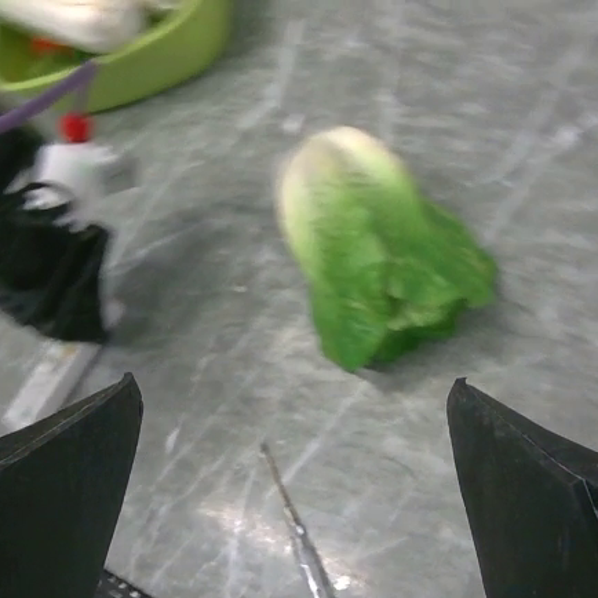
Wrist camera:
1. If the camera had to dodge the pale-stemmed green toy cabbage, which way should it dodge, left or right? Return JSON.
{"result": "left"}
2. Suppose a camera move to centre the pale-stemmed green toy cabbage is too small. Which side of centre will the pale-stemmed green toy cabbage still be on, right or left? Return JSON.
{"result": "right"}
